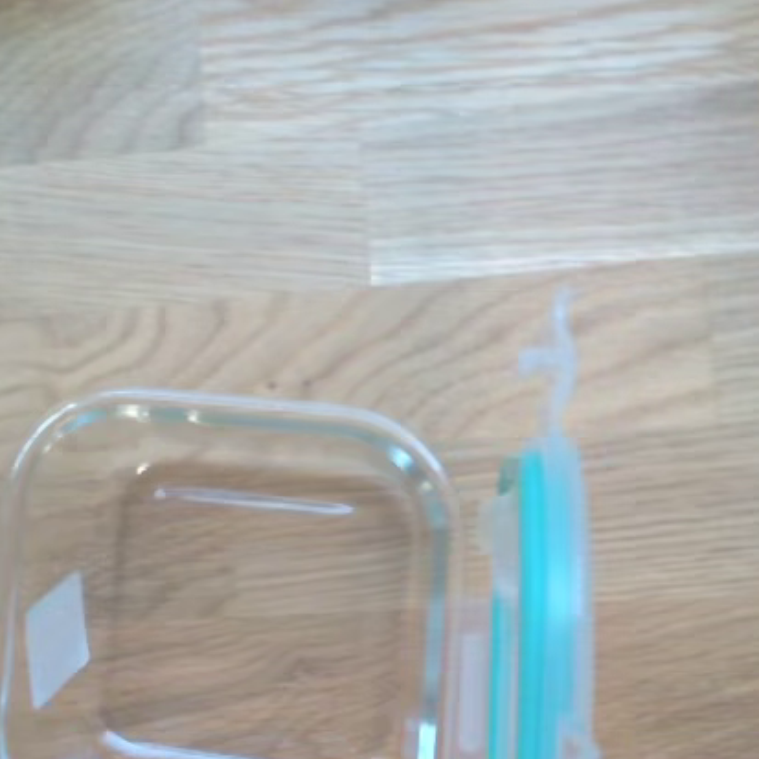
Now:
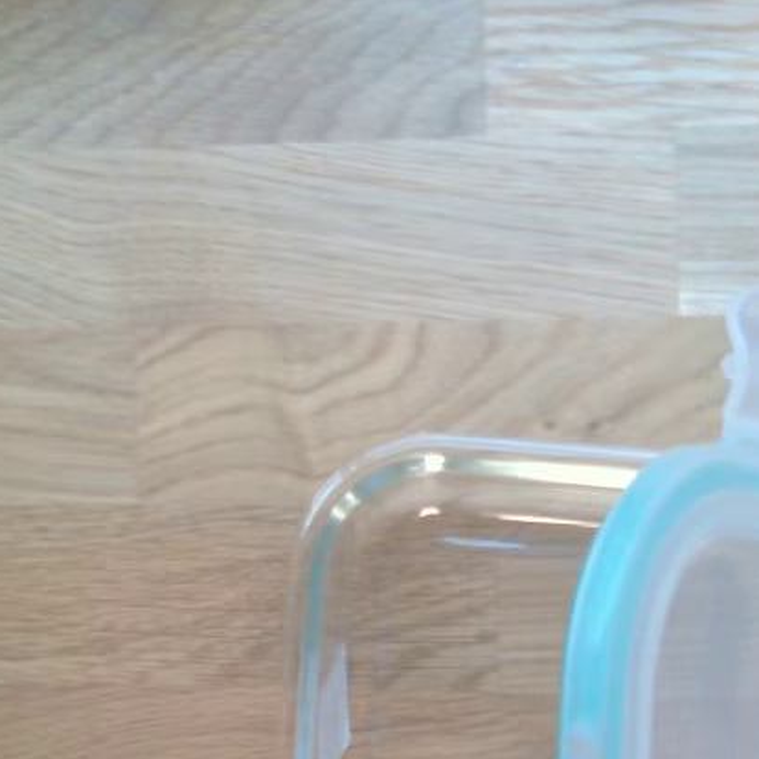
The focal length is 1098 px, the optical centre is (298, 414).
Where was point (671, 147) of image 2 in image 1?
[357, 145]
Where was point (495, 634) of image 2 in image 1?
[231, 567]
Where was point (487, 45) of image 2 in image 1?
[203, 70]
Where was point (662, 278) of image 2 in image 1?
[356, 255]
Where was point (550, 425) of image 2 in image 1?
[272, 385]
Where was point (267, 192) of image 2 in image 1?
[30, 205]
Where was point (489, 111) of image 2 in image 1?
[207, 125]
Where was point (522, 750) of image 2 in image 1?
[258, 664]
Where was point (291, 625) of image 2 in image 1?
[64, 571]
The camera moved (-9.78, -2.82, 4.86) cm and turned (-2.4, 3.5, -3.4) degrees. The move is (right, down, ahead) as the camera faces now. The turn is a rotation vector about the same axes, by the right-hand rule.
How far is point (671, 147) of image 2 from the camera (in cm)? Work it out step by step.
Same point in image 1: (357, 145)
Lens distortion: small
Corrected for the turn = (357, 145) rotated by (2.4, -3.5, 3.4) degrees = (308, 98)
Disparity in x = 308 − 671 = -363 px
Pixels from centre = 308 − 298 = 10 px
Depth = (focal length × move right − pixels from centre × move ahead) ÷ disparity = (1098 × (-9.78) − 10 × 4.86) ÷ (-363) = (-10738.44 − 48.6) ÷ (-363) = -10787.04 ÷ (-363) = 29.7 cm
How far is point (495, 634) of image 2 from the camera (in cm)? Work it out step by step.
Same point in image 1: (231, 567)
Lens distortion: small
Corrected for the turn = (231, 567) rotated by (2.4, -3.5, 3.4) degrees = (156, 515)
Disparity in x = 156 − 495 = -339 px
Pixels from centre = 156 − 298 = -142 px
Depth = (focal length × move right − pixels from centre × move ahead) ÷ disparity = (1098 × (-9.78) − (-142) × 4.86) ÷ (-339) = (-10738.44 − (-690.12)) ÷ (-339) = -10048.32 ÷ (-339) = 29.6 cm
